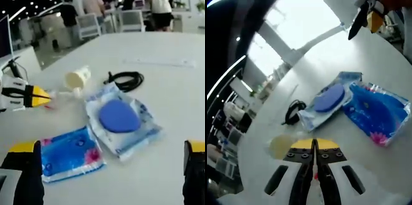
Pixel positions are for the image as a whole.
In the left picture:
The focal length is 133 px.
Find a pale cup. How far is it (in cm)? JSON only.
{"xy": [76, 77], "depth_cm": 39.4}
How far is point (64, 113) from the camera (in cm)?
33.9
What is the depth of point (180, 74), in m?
0.396
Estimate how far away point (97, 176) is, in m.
0.183
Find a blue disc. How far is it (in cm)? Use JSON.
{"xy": [118, 118], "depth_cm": 28.0}
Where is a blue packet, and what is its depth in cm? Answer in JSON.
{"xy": [68, 153], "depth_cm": 22.1}
